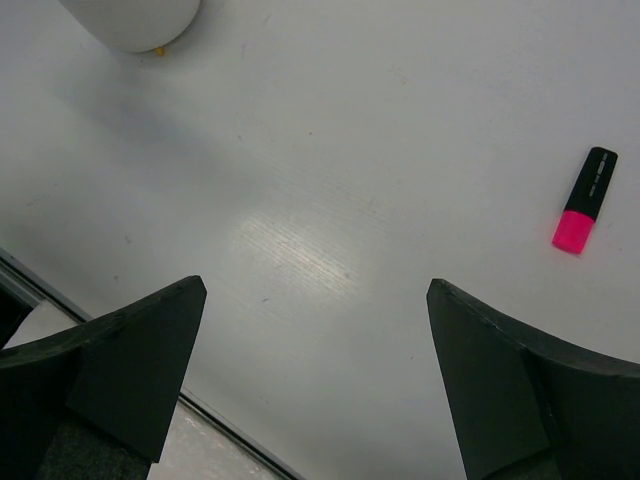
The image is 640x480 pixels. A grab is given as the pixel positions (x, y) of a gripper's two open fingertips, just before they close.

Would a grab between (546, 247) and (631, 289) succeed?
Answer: No

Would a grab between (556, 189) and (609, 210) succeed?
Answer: Yes

